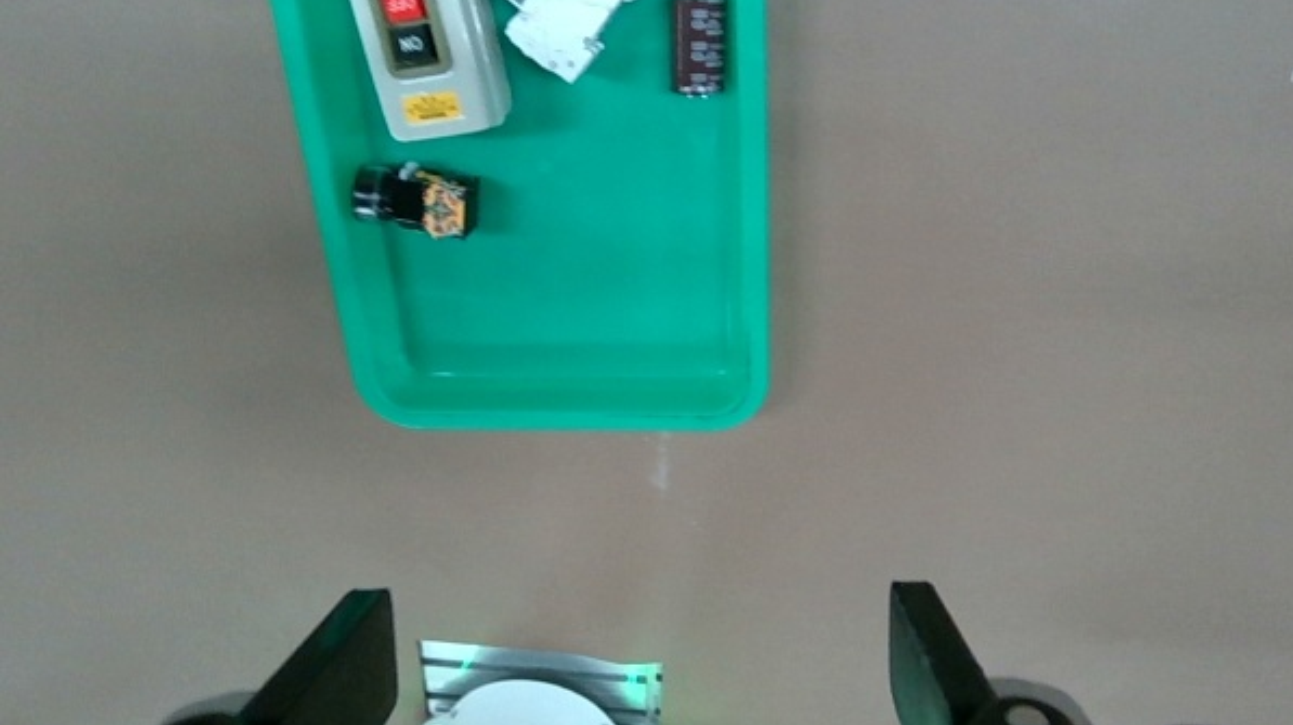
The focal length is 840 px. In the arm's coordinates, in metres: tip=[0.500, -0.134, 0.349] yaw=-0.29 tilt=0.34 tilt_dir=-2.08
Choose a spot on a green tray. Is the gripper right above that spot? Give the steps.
Green tray: at (715, 189)
Where the gripper would land: (727, 142)
Offset right in the image ≈ -0.007 m
Offset up in the image ≈ -0.028 m
Image right, in the arm's axes = (cos(yaw), sin(yaw)) = (cos(-0.29), sin(-0.29)) = (0.958, -0.286)
Image up, in the arm's axes = (-sin(yaw), cos(yaw)) = (0.286, 0.958)
Move = offset right × image right + offset up × image up = -0.007 × (0.958, -0.286) + (-0.028) × (0.286, 0.958) = (-0.015, -0.025) m
Target = tip + move = (0.500, -0.134) + (-0.015, -0.025) = (0.485, -0.159) m
Length of the move = √((-0.015)² + (-0.025)²) = 0.029 m
Lined up (within 0.02 m)? 0.029 ≥ 0.02, so no
